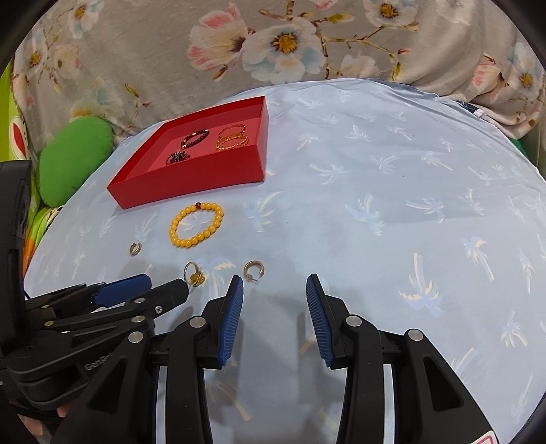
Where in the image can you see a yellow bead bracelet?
(197,224)

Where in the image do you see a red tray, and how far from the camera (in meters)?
(191, 180), 0.244 meters

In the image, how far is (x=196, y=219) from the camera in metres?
0.23

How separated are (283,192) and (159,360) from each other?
19.8 centimetres

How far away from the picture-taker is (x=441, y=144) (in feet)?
0.85

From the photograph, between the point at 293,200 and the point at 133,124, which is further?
the point at 133,124

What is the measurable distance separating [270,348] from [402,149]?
12.20 inches

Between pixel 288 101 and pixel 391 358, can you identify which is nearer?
pixel 391 358

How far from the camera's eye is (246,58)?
42.9 cm

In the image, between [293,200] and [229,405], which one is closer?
[229,405]

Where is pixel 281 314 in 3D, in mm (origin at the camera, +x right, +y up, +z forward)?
(5, -62, 148)

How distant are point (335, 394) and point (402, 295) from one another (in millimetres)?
89

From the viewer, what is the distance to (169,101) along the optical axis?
512 millimetres

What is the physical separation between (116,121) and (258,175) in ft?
2.27

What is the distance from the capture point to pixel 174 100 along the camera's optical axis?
0.51m

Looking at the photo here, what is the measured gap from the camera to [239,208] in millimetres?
226

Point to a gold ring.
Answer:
(194, 273)

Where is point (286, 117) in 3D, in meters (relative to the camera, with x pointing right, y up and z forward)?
(0.024, 0.217, 0.367)

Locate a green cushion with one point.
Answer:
(73, 157)

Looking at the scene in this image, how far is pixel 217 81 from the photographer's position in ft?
1.59

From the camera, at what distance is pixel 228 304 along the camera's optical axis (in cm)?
9.3

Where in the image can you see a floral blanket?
[307, 44]
